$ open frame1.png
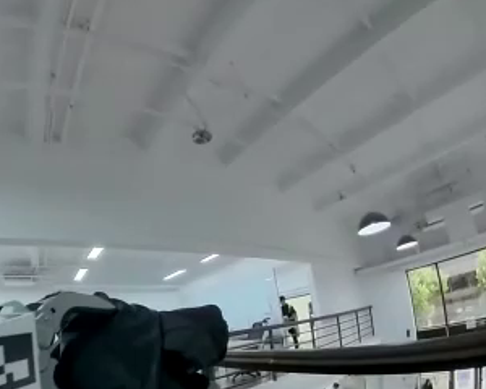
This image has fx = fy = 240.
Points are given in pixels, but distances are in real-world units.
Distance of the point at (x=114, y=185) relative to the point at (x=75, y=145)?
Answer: roughly 0.7 metres
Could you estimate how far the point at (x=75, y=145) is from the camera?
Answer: roughly 2.6 metres
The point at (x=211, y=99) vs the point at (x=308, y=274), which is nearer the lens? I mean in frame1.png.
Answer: the point at (x=211, y=99)
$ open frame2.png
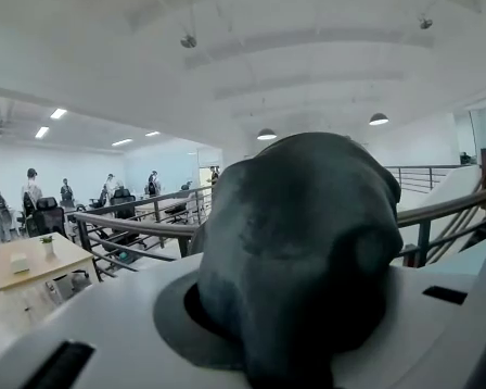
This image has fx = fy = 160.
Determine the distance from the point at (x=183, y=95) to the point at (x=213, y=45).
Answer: roughly 1.2 metres
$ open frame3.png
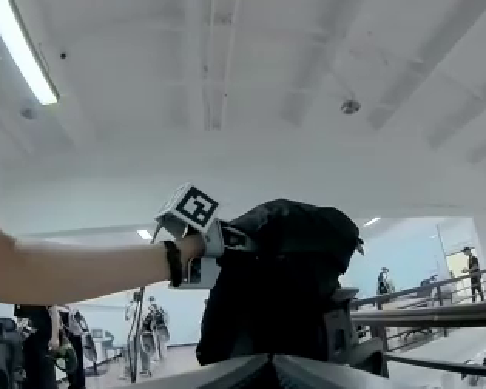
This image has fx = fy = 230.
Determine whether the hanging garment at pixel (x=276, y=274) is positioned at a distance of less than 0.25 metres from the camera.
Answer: no
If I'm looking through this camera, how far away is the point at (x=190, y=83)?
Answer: roughly 2.4 metres
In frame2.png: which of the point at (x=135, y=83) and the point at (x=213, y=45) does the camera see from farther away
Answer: the point at (x=213, y=45)
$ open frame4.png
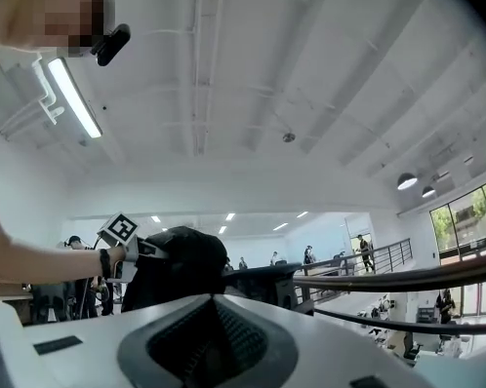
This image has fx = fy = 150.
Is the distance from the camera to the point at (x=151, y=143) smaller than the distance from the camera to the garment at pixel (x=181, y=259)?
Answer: no
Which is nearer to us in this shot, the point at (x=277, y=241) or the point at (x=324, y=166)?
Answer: the point at (x=324, y=166)
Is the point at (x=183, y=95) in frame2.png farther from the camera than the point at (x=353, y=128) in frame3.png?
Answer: no
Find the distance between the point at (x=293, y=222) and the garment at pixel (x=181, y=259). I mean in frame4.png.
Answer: roughly 5.7 metres
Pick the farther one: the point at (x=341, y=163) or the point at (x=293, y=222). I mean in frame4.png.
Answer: the point at (x=293, y=222)
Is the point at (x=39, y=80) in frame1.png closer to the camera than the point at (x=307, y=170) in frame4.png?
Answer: yes
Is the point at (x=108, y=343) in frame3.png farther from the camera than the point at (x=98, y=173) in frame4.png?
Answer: yes
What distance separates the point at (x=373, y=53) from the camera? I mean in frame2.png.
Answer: roughly 2.0 metres
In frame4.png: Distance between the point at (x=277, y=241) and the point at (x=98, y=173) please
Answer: roughly 6.1 metres
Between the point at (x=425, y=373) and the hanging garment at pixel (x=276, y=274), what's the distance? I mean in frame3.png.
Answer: roughly 3.6 metres
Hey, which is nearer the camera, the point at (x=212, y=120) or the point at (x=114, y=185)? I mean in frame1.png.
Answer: the point at (x=114, y=185)
